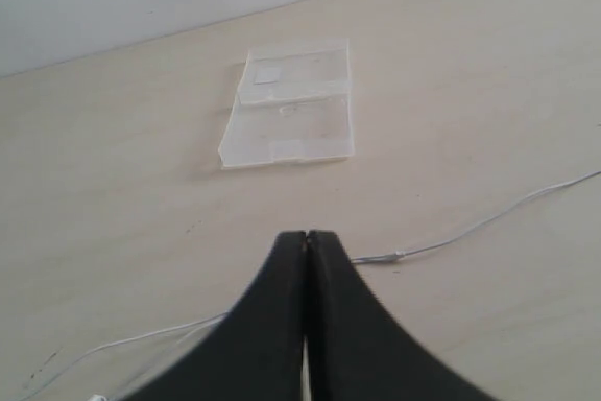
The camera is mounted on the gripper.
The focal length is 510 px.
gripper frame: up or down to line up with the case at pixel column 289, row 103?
down
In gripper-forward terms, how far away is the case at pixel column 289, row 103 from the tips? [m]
0.364 meters
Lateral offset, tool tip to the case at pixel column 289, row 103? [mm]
left 18 millimeters
